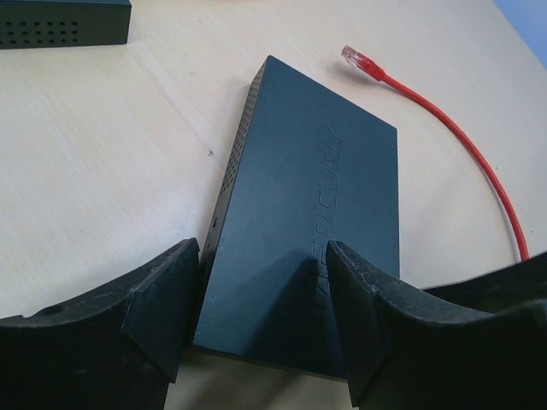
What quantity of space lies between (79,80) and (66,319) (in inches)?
5.39

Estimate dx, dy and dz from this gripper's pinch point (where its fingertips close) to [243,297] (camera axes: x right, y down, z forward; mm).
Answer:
(-7, 18, -19)

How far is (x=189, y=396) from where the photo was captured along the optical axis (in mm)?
132

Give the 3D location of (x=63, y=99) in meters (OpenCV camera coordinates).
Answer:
(-0.097, -0.050, 0.151)

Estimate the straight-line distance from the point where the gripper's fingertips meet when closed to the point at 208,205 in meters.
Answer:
0.04

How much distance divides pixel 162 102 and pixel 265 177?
0.07 meters

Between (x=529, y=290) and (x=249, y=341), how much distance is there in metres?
0.11

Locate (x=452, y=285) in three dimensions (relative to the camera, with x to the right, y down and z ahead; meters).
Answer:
(0.087, 0.037, 0.162)

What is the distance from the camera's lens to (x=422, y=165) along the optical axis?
26.7cm

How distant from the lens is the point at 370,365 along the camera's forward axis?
0.09 metres

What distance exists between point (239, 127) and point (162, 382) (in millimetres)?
128

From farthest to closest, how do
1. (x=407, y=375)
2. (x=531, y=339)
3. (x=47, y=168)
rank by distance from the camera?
(x=47, y=168)
(x=407, y=375)
(x=531, y=339)

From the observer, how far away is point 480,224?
0.905 feet

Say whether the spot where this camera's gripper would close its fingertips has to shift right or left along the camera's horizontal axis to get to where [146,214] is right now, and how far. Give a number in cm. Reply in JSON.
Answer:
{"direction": "left", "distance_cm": 5.2}

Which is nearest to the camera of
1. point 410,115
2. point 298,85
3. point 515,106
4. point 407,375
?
point 407,375

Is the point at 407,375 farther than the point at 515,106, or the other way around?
the point at 515,106

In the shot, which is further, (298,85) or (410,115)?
(410,115)

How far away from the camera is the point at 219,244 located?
0.13 m

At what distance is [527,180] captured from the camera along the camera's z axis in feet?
1.15

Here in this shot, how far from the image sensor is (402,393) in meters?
0.07

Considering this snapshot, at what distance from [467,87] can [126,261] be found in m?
0.39

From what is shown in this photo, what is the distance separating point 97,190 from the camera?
0.14 meters

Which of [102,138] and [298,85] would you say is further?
[298,85]

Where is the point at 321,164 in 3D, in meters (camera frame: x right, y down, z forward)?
(0.024, -0.024, 0.177)

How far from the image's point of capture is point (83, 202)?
0.14 m

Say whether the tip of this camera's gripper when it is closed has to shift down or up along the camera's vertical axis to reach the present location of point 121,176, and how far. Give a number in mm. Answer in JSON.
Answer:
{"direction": "up", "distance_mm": 31}

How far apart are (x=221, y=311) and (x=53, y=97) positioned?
122mm
